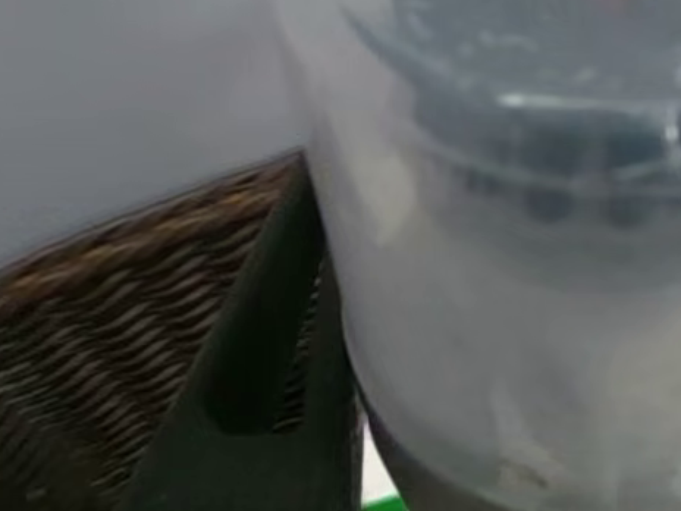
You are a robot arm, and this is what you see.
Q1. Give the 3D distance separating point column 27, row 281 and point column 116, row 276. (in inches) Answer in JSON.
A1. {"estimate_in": 0.9}

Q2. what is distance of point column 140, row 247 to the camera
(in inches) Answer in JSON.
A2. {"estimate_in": 11.1}

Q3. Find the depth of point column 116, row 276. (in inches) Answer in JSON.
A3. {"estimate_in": 11.3}

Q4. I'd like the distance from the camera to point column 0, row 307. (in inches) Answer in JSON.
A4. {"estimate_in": 11.0}

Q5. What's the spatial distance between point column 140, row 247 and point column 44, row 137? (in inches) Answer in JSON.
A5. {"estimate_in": 1.6}

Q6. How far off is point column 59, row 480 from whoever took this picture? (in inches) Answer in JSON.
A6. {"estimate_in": 12.5}

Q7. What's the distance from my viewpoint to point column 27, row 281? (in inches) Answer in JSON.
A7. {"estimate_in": 11.0}

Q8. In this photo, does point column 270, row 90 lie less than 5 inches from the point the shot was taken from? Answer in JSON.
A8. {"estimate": false}

